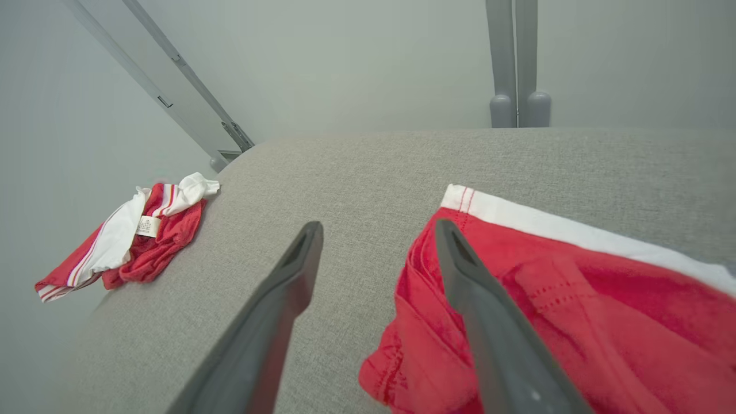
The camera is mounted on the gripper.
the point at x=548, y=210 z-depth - 20.9cm
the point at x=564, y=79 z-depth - 47.5cm
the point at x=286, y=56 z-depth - 73.3cm
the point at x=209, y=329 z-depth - 26.1cm
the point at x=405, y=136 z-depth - 36.9cm
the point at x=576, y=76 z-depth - 46.0cm
